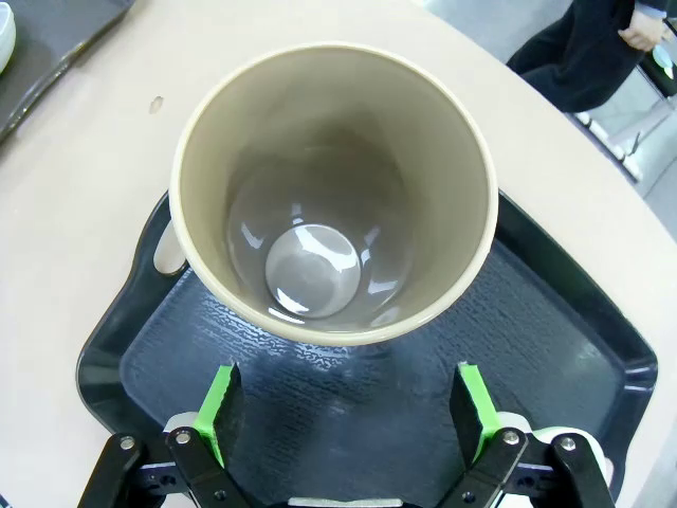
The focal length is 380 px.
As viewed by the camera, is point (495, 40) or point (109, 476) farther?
point (495, 40)

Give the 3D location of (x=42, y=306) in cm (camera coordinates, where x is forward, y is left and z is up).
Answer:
(22.4, 22.5, -3.3)

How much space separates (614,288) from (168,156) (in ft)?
1.27

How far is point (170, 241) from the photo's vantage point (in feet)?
0.80

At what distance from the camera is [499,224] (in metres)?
0.27

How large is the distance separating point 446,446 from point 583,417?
0.425 ft

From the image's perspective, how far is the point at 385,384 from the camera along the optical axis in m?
0.25

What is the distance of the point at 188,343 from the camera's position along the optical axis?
0.23 meters

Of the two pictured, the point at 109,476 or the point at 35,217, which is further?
the point at 35,217

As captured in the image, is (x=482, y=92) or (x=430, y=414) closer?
(x=430, y=414)

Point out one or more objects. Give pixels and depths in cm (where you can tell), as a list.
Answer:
- upright taupe cup (329,191)
- black tray (550,319): 27.0 cm

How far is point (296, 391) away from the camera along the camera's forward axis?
0.24 meters

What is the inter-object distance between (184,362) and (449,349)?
0.586 feet

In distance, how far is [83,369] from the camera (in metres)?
0.20

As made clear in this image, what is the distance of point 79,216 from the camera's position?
23.8 cm

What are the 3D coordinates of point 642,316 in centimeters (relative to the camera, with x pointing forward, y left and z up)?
(28.7, -28.7, -5.2)

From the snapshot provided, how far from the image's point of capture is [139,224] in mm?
244

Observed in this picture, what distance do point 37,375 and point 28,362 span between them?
0.044 feet
